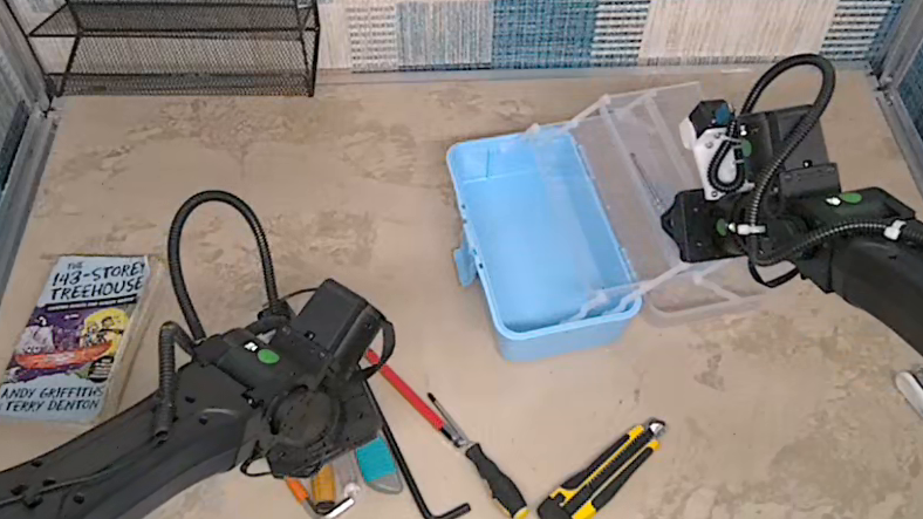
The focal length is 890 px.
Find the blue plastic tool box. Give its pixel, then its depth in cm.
(544, 245), 104.8 cm
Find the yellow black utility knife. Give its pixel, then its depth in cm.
(576, 498), 85.7 cm
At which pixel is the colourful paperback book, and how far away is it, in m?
(69, 361), 0.941 m
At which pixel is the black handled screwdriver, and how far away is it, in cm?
(506, 493), 85.2 cm
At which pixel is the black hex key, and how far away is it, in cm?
(432, 516), 85.6 cm
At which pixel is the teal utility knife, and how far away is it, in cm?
(378, 466), 88.6 cm
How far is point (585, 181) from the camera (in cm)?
102.9
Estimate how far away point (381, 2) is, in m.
1.18
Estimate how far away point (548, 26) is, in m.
1.22
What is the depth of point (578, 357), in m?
0.95
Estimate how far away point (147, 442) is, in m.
0.52
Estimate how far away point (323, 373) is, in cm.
66.7
